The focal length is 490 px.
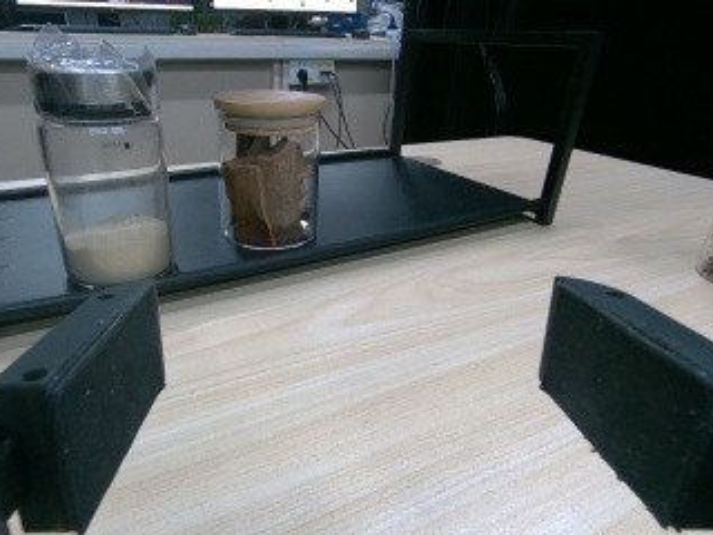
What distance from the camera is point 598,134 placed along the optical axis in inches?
48.38

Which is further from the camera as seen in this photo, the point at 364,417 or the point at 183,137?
the point at 183,137

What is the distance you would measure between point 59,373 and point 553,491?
0.160 m

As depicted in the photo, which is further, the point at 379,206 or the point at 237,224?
the point at 379,206

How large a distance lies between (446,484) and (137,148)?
19.3 cm

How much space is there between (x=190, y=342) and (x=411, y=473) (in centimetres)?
11.8

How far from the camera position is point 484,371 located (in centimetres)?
22.1

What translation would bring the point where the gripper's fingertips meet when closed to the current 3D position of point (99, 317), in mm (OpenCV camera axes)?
(-43, 1, -36)

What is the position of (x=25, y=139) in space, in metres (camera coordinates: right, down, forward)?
(-0.988, -0.384, 1.355)

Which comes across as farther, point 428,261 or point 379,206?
point 379,206

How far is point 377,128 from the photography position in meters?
1.918

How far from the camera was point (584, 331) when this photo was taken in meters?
0.072

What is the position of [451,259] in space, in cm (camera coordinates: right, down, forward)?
(6.2, -0.5, 32.8)

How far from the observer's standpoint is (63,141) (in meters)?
0.207

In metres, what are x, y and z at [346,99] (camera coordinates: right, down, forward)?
(-0.040, -0.627, 1.804)

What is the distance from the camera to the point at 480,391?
0.209m

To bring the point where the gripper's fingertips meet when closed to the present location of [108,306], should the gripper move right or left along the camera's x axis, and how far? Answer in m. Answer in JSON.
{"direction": "left", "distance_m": 0.044}

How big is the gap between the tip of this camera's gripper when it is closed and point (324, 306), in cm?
15.0

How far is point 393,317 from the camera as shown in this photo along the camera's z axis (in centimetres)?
25.7

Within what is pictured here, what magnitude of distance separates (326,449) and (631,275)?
249mm

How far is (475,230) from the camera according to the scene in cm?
37.9

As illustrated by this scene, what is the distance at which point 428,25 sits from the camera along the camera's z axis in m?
1.556

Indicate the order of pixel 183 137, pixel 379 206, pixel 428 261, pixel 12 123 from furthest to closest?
pixel 183 137 > pixel 12 123 > pixel 379 206 > pixel 428 261

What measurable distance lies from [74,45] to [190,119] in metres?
1.490

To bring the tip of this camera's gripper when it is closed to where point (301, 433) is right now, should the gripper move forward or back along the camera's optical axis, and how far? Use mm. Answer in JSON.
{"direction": "forward", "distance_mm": 65}

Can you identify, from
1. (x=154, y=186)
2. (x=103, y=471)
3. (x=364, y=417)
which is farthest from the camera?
(x=154, y=186)

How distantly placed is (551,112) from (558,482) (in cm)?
139.3
